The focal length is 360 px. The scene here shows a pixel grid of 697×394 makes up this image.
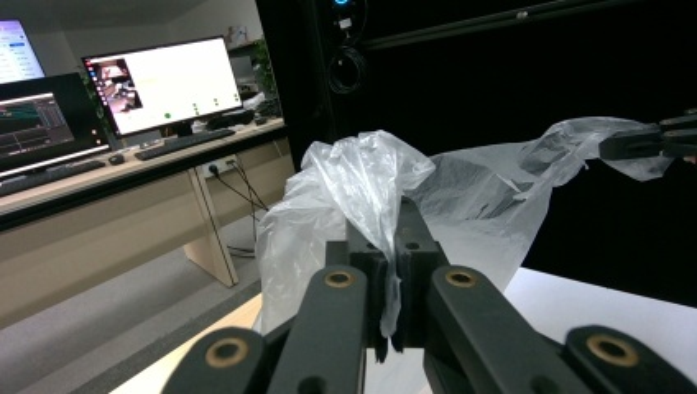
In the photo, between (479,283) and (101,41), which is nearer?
(479,283)

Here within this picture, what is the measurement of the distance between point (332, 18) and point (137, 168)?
0.854m

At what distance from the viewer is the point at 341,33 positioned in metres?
1.325

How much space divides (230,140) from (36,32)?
393.8 cm

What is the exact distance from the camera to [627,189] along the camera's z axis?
0.934m

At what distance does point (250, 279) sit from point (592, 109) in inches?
66.84

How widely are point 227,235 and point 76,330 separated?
0.920 metres

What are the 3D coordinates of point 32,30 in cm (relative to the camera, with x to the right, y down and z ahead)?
(-323.0, -171.2, 362.6)

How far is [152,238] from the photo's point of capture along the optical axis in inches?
61.62

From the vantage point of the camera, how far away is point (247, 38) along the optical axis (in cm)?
448.3

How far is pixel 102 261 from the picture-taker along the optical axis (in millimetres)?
1437

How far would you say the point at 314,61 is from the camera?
4.670 feet

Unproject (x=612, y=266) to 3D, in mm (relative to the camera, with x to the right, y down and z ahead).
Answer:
(772, 203, 1034)

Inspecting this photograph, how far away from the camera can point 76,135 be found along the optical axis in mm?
1588

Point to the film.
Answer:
[370,189]

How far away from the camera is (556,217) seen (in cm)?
107.9

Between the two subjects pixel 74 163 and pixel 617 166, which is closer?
pixel 617 166

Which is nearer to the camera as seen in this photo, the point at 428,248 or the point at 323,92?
the point at 428,248
